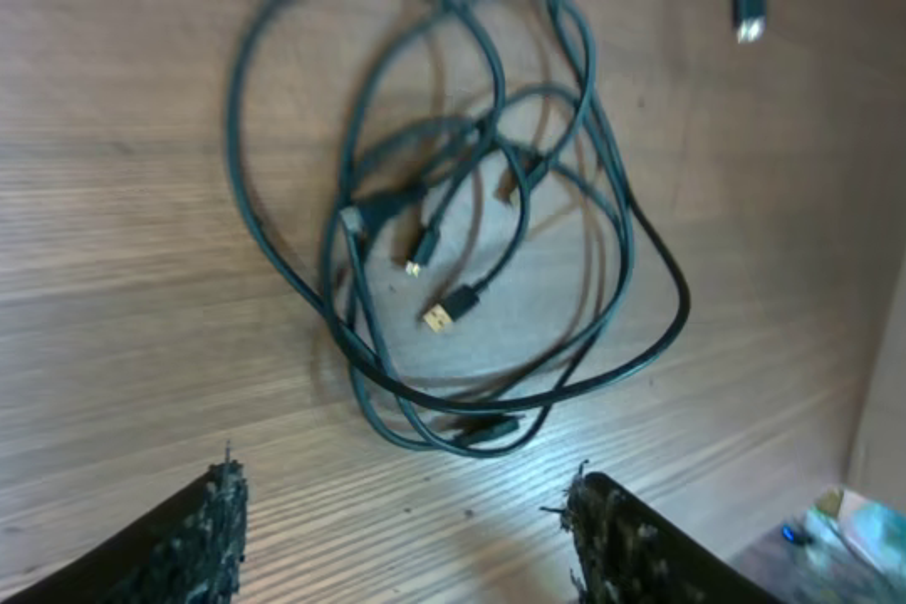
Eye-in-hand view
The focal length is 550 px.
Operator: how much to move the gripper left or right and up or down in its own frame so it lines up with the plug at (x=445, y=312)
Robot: 1.5 cm right, 7.0 cm down.
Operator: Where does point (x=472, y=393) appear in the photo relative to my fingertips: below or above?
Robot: Above.
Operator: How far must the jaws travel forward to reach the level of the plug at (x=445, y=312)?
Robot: Approximately 20.8 cm.
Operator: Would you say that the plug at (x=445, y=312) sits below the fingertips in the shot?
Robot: No.
